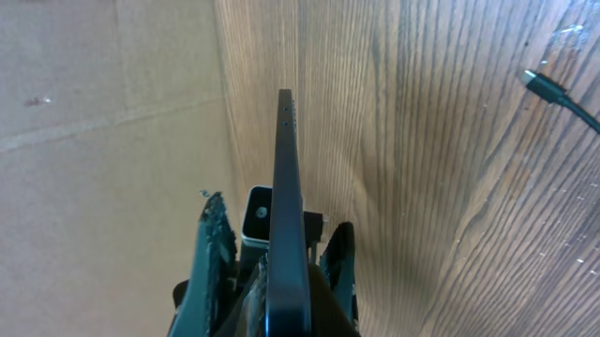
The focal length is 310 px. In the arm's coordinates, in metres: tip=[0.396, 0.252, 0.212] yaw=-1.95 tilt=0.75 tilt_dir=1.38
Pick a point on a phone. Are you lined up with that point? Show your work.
Phone: pixel (285, 187)
Where the gripper would land if lowered straight down: (491, 101)
Error right in the image ≈ -0.015 m
Error up in the image ≈ 0.022 m (measured in the arm's xy plane; from this camera angle, the point appears below the landing spot)
Image right, in the arm's axes = (cos(yaw), sin(yaw)) = (cos(-1.95), sin(-1.95)) = (-0.370, -0.929)
Image up, in the arm's axes = (-sin(yaw), cos(yaw)) = (0.929, -0.370)
Move = error right · image right + error up · image up = -0.015 · (-0.370, -0.929) + 0.022 · (0.929, -0.370) = (0.026, 0.006) m
New position = tip + move = (0.396, 0.252) + (0.026, 0.006) = (0.422, 0.258) m
Length of the move = √(0.026² + 0.006²) = 0.027 m
Lined up (within 0.02 m)? 0.027 ≥ 0.02, so no
